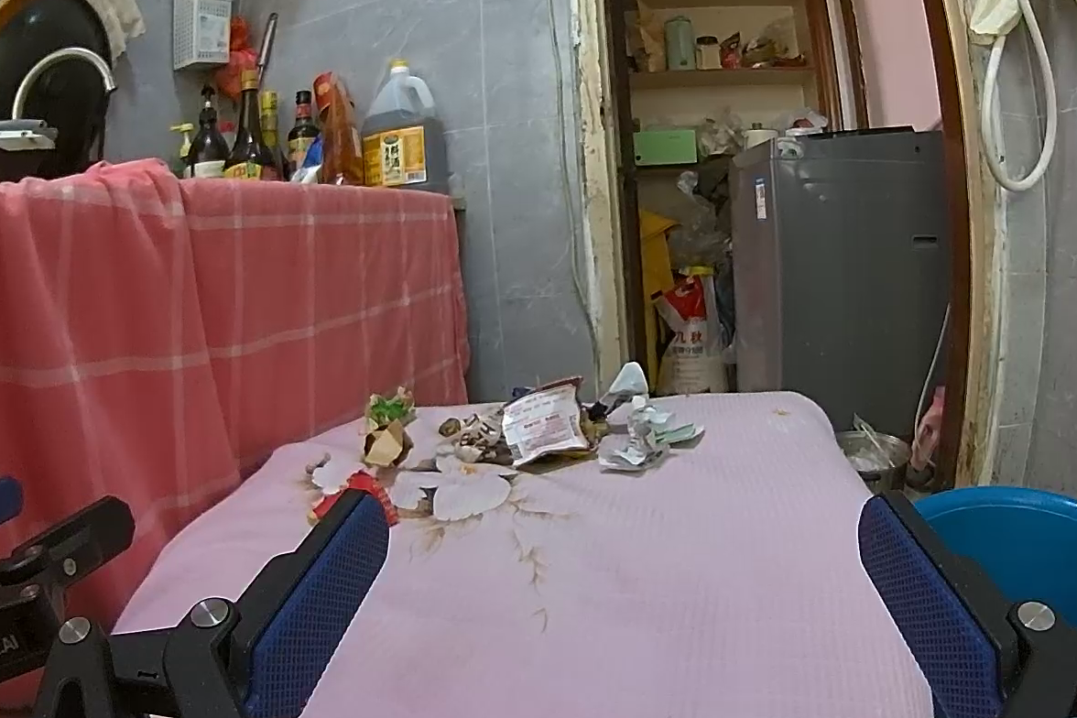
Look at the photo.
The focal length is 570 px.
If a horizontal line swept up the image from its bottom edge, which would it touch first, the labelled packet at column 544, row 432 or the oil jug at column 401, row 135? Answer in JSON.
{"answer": "the labelled packet"}
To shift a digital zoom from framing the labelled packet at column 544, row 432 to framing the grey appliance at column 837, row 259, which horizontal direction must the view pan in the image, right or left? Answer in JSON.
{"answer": "right"}
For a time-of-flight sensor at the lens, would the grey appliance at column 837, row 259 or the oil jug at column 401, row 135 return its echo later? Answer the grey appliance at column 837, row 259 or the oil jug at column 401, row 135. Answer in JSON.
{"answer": "the grey appliance"}
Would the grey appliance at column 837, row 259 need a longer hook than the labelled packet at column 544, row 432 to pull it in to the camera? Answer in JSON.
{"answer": "yes"}
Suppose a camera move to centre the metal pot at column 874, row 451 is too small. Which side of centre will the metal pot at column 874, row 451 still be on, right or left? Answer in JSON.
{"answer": "right"}
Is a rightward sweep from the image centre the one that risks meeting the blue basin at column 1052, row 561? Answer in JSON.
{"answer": "yes"}
